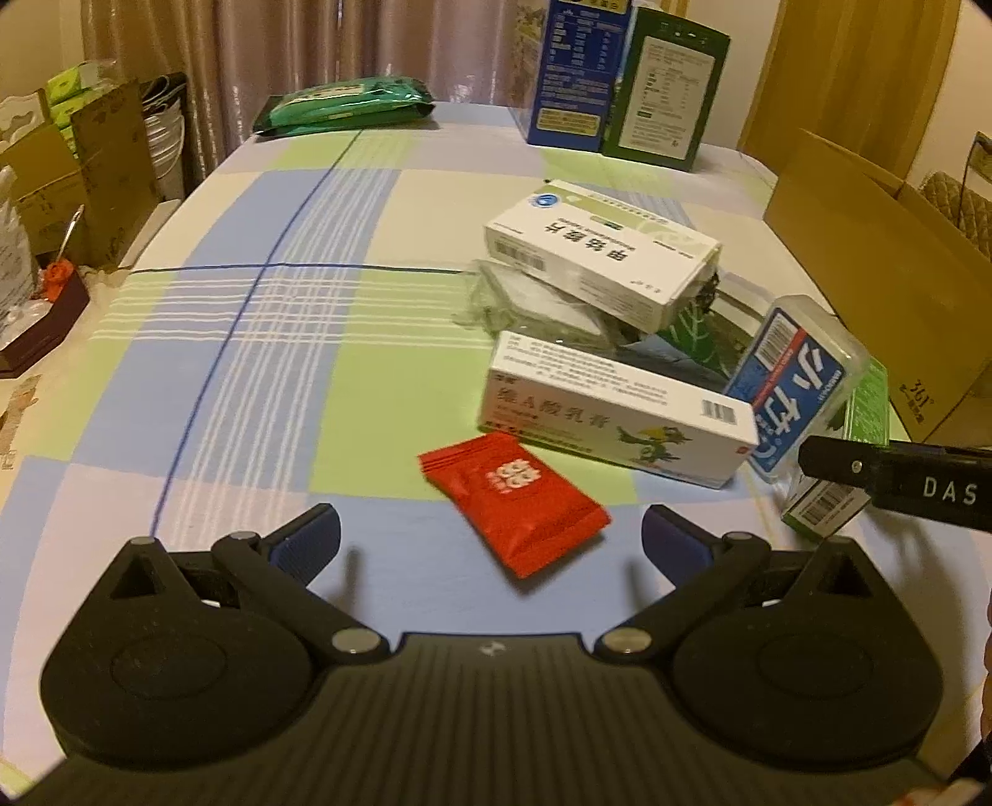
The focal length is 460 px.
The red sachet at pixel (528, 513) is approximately 4 cm in width.
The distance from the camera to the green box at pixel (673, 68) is 40 cm.
